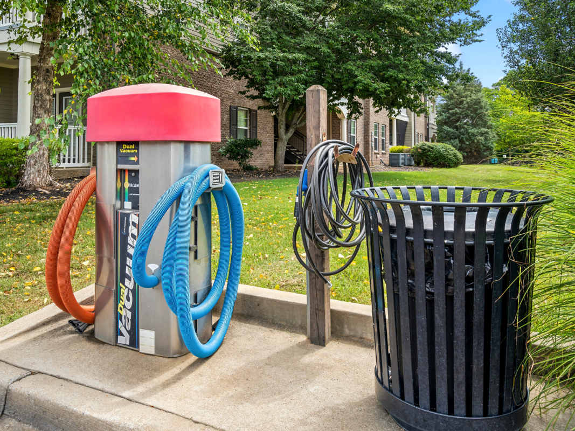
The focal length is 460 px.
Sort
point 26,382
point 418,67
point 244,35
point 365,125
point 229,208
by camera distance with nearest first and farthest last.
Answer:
1. point 26,382
2. point 229,208
3. point 244,35
4. point 418,67
5. point 365,125

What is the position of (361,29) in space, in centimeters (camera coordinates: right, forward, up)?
(243, 1505, 608)

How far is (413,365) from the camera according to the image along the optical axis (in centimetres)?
196

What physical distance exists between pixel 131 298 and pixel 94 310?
0.43 m

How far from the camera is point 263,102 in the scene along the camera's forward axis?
1937 centimetres

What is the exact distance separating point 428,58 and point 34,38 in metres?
11.9

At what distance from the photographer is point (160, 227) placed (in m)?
2.67

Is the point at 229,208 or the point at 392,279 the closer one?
the point at 392,279

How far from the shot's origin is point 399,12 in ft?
46.7

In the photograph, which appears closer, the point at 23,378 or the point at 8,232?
the point at 23,378

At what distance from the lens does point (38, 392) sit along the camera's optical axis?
2.35m

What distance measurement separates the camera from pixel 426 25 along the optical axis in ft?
51.1

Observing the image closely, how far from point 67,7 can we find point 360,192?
283 inches

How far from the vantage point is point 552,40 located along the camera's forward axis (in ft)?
43.2

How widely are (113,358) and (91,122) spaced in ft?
4.61

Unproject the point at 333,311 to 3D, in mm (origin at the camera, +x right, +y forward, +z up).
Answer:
(300, 3020, -629)

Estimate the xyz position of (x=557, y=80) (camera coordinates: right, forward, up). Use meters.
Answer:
(8.11, 13.72, 4.05)

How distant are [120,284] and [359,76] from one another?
1265cm

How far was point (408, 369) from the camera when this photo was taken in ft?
6.44

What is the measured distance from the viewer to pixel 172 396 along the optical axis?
7.60 feet

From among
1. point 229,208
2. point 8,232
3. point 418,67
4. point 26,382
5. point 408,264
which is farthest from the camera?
point 418,67

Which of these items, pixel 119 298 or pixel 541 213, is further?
pixel 119 298

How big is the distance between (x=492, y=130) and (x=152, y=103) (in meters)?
41.9
